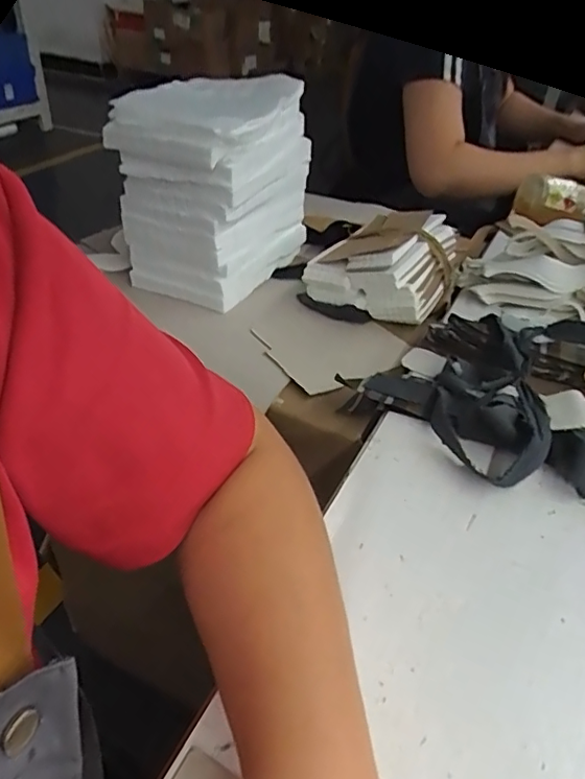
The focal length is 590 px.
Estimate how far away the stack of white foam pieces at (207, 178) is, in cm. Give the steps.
Endpoints: (211, 78), (211, 310)
Physical span ≈ 25.9 cm
Apparent span = 310 - 78 = 232 px
Distance from the camera = focal length · physical span / apparent span = 590 · 25.9 / 232 = 65.9 cm
